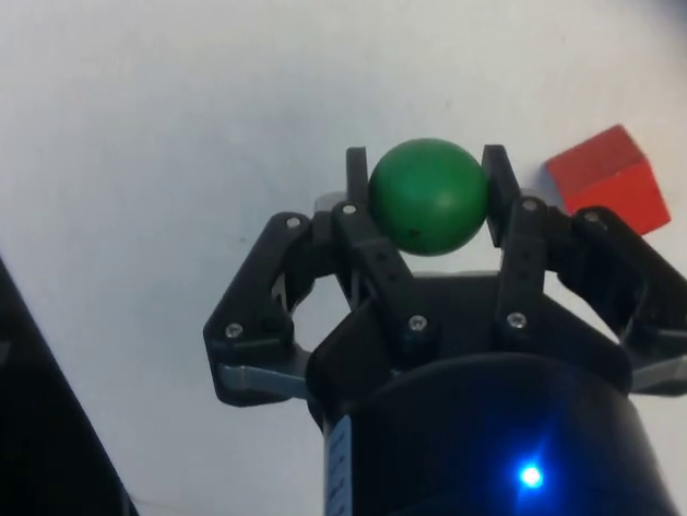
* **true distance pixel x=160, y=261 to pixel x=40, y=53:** 16 cm
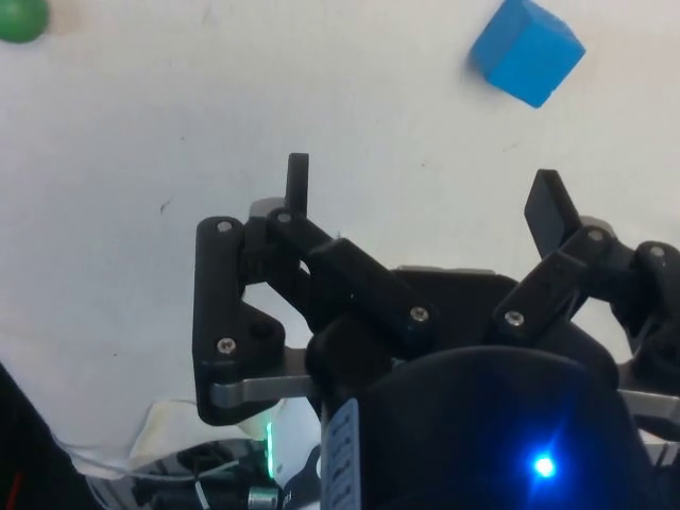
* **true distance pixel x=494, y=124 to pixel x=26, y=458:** 81 cm
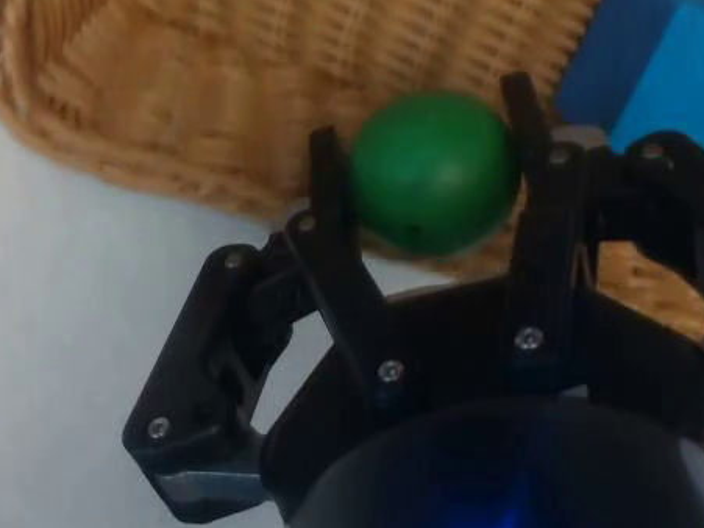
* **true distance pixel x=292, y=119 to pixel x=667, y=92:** 11 cm
